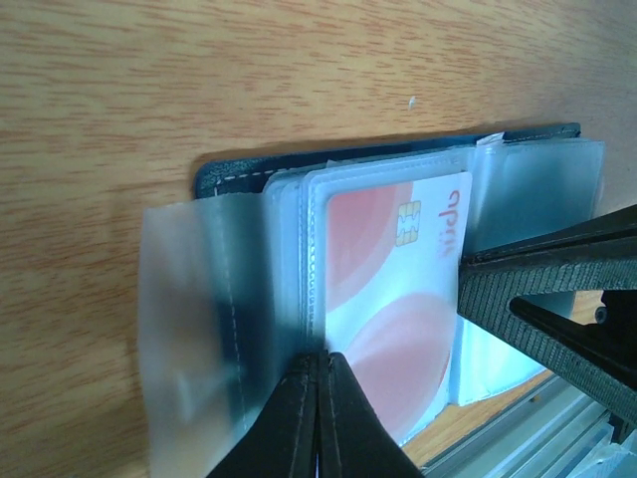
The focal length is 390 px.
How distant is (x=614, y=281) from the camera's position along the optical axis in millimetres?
100

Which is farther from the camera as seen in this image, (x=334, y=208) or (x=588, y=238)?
(x=588, y=238)

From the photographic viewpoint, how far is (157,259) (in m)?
0.076

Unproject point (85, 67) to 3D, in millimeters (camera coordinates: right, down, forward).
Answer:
(-37, -27, 62)

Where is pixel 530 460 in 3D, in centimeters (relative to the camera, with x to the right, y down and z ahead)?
(13.1, 13.7, 23.5)

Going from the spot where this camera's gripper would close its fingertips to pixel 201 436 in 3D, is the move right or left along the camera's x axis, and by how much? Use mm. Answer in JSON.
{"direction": "left", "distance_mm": 28}

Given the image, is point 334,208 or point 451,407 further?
point 451,407

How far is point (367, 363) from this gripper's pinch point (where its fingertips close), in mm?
16

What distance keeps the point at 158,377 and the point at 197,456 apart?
26 mm

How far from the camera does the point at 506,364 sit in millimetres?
147

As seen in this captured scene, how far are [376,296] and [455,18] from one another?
0.079 m

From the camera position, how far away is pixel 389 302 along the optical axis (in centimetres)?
10.4

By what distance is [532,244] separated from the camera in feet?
0.391

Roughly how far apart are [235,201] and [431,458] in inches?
5.86

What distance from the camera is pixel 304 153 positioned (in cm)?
8.9

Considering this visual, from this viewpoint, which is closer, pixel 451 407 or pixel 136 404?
pixel 136 404

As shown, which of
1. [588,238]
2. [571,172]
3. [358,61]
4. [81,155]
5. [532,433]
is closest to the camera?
[81,155]

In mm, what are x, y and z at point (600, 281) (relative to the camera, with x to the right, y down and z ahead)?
(75, 12, 102)

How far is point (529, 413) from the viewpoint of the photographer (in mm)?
241

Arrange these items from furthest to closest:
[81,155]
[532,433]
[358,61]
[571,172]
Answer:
1. [532,433]
2. [571,172]
3. [358,61]
4. [81,155]

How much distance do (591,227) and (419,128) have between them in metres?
0.064

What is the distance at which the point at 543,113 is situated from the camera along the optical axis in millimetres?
144

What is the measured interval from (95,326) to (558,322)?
128 millimetres

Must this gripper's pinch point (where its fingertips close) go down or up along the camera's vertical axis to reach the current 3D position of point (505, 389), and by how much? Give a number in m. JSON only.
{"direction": "down", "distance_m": 0.026}

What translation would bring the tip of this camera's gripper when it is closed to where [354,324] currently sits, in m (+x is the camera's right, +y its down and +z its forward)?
(0.009, -0.012, 0.002)

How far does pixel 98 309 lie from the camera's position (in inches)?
2.84

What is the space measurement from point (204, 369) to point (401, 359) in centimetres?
5.6
